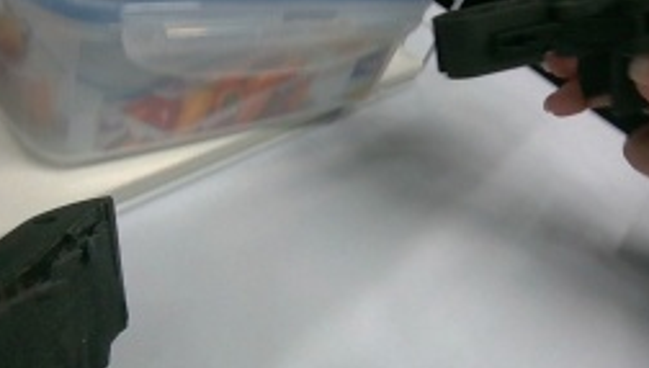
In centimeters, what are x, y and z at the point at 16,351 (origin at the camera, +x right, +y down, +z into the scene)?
(-3.4, 1.8, 6.1)

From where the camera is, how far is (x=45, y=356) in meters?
0.066

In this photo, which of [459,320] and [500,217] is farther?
[500,217]

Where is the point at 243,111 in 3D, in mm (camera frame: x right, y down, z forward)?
(-35, -31, 242)

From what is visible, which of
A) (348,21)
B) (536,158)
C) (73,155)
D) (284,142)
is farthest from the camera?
(536,158)

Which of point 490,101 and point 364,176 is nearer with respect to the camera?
point 364,176

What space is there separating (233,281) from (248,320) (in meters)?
0.017

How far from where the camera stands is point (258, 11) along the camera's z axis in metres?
0.197

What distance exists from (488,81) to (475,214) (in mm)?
188

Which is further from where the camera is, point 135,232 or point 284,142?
point 284,142

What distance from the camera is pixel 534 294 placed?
0.878 feet

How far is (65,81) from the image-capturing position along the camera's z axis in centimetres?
17.6

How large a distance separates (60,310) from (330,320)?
0.492 feet

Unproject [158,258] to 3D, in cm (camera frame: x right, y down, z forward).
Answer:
(-6.0, 2.7, 20.3)

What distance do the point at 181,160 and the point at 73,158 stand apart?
4.2 centimetres

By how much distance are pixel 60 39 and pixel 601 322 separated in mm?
262

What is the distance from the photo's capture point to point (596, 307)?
0.912 ft

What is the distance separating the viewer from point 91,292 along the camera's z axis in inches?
3.00

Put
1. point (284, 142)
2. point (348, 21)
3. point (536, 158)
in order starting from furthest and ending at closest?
1. point (536, 158)
2. point (284, 142)
3. point (348, 21)

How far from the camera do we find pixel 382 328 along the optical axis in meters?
0.216

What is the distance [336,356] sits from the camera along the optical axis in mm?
199

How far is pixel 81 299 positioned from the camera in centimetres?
7.4

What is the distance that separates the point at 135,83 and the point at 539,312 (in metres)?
0.202
